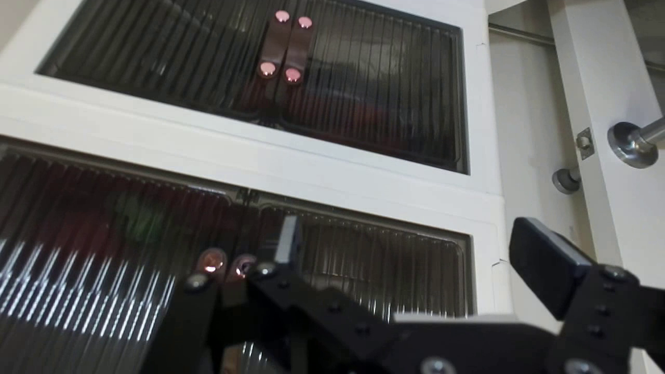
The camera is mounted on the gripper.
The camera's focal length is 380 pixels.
Along the camera's viewing axis, pixel (189, 190) is 0.298 m out.
The distance from pixel (189, 190) to pixel (309, 319) is 0.236 m.
The depth at pixel (57, 214) is 0.276 m.
Straight-line distance, pixel (57, 214) to pixel (41, 211): 0.011 m.
